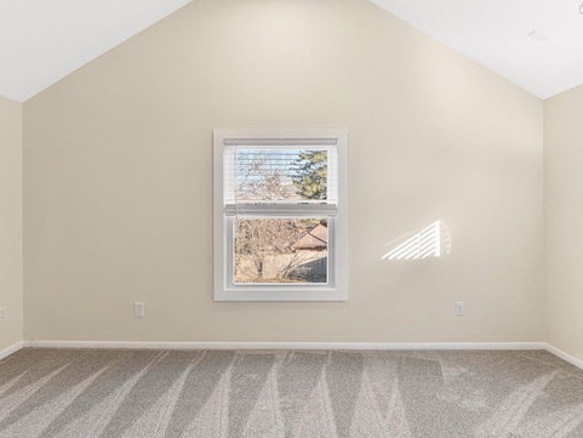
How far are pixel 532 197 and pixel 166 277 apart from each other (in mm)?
3275

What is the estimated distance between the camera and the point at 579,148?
3.24 m

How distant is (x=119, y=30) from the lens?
3.43 metres

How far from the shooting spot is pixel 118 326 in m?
3.66

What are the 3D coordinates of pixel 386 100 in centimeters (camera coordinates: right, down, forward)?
(82, -104, 362)

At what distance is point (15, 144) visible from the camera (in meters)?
3.52

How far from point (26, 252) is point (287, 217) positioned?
233 centimetres

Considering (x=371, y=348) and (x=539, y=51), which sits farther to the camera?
(x=371, y=348)

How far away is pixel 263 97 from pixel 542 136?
246cm

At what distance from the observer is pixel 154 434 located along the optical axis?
2330 mm

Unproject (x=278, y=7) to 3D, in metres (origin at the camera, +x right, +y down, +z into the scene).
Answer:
(-0.12, -1.86, 3.60)

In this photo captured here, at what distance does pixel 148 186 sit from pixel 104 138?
1.85 ft

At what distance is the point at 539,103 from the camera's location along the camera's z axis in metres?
3.65

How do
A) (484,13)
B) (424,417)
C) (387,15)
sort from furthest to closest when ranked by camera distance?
(387,15) > (484,13) > (424,417)

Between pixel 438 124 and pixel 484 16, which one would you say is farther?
pixel 438 124

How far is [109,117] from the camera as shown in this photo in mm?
3596

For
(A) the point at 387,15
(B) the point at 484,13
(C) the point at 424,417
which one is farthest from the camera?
(A) the point at 387,15

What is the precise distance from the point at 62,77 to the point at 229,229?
1.97 m

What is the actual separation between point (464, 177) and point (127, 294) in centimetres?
312

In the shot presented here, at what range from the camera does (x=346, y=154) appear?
361 centimetres

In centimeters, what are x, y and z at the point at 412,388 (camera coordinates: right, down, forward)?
(83, 116, 291)

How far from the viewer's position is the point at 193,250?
364 centimetres

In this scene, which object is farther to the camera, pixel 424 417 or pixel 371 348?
pixel 371 348
